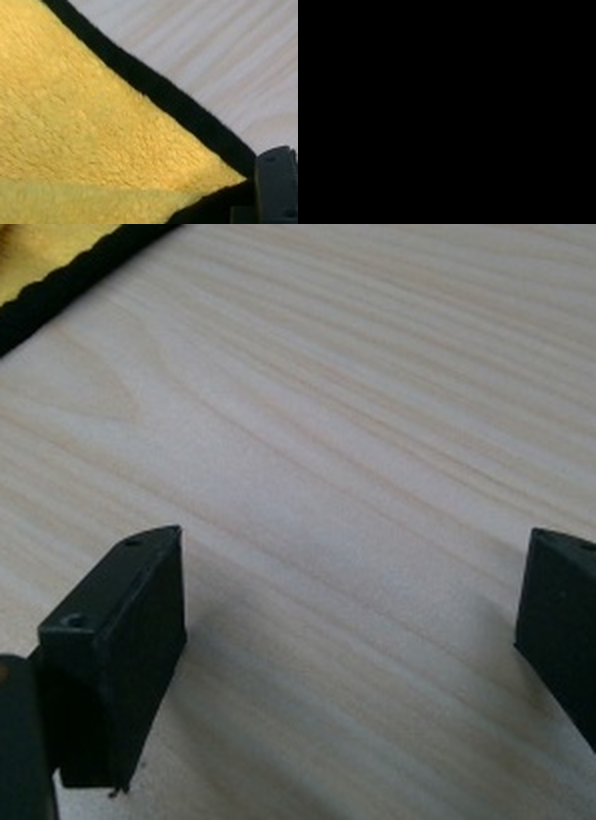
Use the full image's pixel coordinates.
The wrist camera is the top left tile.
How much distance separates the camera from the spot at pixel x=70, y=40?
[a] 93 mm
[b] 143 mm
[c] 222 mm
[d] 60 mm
b
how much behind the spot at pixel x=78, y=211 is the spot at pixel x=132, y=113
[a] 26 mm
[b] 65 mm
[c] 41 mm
c
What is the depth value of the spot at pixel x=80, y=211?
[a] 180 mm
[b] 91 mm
b
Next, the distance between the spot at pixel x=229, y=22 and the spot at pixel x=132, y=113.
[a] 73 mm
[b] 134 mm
a
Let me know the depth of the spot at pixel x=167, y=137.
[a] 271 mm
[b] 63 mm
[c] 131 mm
c
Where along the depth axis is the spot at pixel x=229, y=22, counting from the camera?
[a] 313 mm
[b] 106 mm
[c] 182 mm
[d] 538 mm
c
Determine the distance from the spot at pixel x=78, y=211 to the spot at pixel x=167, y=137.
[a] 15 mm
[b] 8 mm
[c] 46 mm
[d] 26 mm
c
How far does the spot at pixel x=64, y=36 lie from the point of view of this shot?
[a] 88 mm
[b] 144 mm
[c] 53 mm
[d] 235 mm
b
